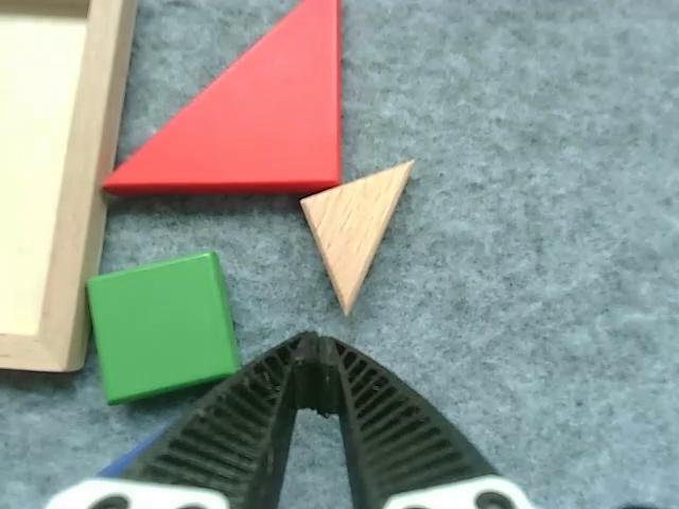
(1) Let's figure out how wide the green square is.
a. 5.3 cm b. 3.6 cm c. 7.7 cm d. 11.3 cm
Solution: b.
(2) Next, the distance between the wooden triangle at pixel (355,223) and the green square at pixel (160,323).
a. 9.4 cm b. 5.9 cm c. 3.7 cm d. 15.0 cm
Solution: b.
